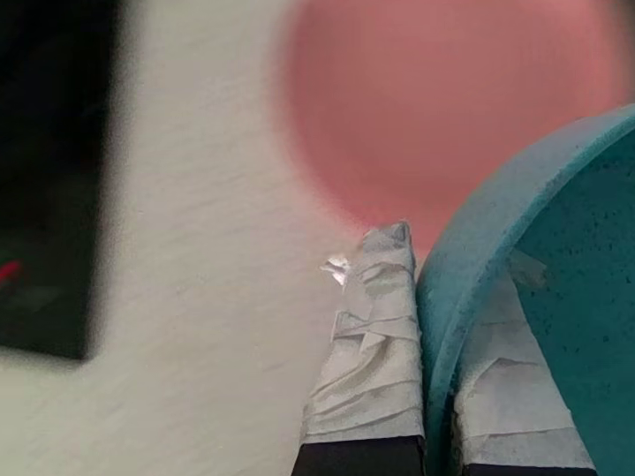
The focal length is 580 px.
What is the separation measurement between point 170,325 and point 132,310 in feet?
0.08

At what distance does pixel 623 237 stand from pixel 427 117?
23.9cm

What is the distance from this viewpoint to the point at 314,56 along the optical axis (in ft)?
1.20

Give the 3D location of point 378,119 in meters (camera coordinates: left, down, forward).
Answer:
(-0.040, -0.074, 0.364)

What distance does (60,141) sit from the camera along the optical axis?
1.236ft

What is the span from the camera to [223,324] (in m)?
0.36

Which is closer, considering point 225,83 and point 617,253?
point 617,253

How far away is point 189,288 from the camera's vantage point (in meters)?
0.36

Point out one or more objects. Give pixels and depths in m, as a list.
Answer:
- pink plate (450, 80): 0.361 m

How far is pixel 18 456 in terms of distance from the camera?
0.37 metres

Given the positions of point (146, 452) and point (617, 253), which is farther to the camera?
point (146, 452)

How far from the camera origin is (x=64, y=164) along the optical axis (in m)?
0.38

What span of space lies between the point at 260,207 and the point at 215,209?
29 millimetres

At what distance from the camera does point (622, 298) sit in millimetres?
140

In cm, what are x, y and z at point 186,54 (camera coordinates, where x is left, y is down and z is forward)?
(8.0, -11.5, 37.5)

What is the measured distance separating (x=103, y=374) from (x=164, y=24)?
0.22 meters

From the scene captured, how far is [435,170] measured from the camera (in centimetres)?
36.1

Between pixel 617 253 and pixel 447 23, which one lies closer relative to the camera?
pixel 617 253
